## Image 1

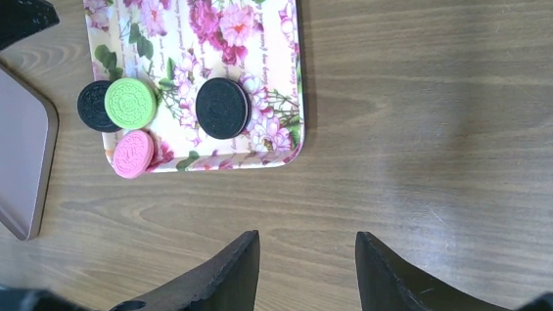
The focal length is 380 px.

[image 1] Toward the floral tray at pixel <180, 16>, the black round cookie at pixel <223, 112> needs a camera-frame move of 3.9 cm to the left, 8.0 cm up and 2.0 cm forward.
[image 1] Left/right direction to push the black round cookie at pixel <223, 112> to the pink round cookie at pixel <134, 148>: left.
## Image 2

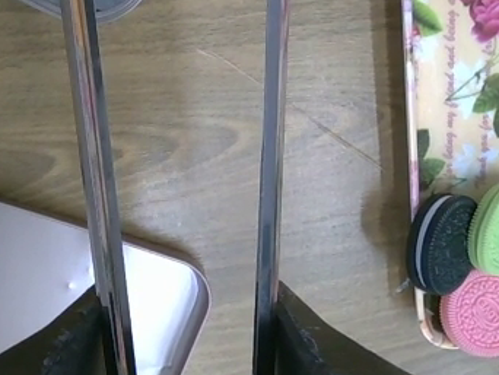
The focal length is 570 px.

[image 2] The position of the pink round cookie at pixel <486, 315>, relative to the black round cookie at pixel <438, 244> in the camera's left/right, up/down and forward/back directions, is 3.8 cm to the right, 3.6 cm down and 3.3 cm forward.
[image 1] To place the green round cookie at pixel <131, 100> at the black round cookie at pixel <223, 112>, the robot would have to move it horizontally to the right in the image.
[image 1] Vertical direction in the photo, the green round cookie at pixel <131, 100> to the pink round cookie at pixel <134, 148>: down.
